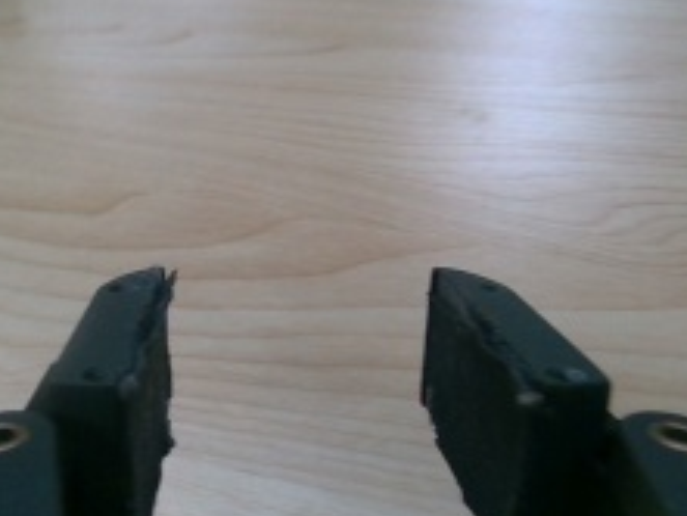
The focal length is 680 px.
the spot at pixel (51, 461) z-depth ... 6 centimetres
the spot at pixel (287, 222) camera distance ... 21 centimetres
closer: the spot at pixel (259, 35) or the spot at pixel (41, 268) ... the spot at pixel (41, 268)
